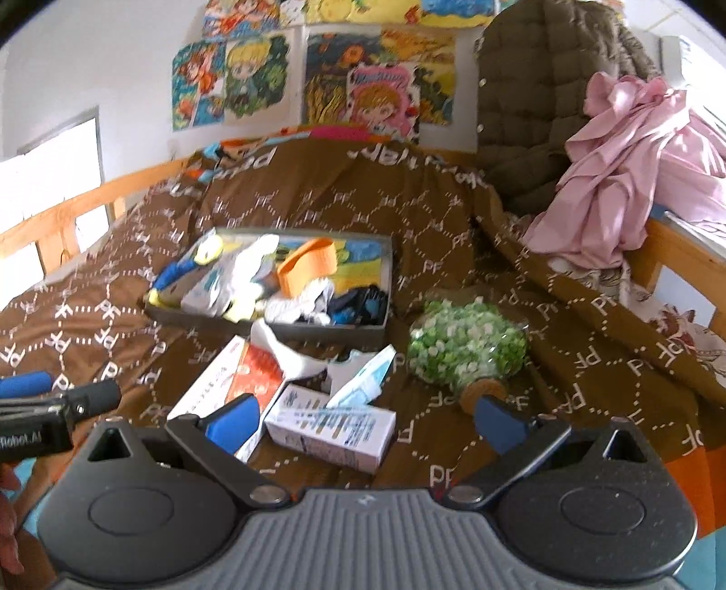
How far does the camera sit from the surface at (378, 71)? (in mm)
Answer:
930 mm
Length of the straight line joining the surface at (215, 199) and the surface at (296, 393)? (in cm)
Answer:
55.0 cm
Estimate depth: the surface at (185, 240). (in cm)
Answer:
59.6 cm
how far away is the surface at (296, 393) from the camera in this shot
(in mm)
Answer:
321 mm
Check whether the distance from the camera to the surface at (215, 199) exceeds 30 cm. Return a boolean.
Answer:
True
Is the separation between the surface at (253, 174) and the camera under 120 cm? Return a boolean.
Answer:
True
